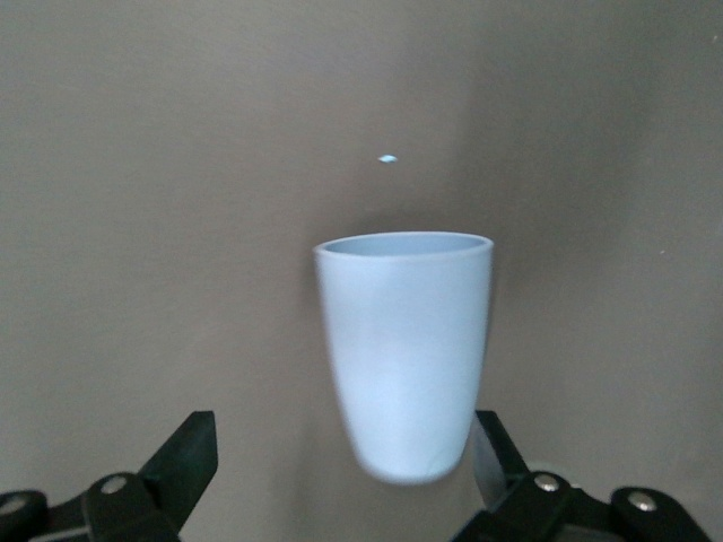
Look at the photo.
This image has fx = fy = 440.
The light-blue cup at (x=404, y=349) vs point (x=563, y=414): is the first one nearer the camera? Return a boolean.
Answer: true
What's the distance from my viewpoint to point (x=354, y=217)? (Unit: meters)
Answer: Somewhere near 0.234m.
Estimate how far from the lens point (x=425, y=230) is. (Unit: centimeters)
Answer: Maybe 23.7cm.
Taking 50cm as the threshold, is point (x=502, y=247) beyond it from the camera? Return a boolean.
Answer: false
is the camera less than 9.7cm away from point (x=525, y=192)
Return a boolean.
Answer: false
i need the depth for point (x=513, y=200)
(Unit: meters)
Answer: I'd say 0.238m.
